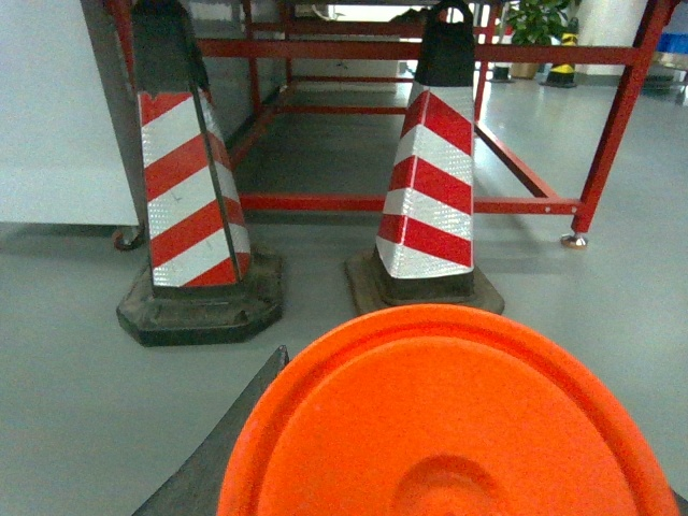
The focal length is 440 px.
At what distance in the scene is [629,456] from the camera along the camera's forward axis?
0.226 ft

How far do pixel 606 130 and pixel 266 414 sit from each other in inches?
54.00

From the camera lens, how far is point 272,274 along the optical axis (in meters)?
1.072

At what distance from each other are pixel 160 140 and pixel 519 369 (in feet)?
2.856

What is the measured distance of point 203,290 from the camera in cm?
94.7

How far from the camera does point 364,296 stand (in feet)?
3.460

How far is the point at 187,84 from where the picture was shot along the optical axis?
30.79 inches

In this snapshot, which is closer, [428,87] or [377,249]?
[428,87]

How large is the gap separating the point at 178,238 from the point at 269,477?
2.912 ft

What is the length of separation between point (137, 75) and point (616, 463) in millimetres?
899

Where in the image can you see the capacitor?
(452,420)

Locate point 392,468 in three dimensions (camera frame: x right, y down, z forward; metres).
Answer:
(0.008, 0.037, 0.079)

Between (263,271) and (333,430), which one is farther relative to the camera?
(263,271)

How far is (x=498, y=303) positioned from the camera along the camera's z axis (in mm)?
1039

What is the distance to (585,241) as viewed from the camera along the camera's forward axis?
1352 millimetres

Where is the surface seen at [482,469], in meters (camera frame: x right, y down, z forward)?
(0.024, 0.036, 0.077)

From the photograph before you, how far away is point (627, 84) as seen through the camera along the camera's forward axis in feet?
3.581

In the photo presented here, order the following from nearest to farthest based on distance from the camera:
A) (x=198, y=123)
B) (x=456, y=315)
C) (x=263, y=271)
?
(x=456, y=315)
(x=198, y=123)
(x=263, y=271)
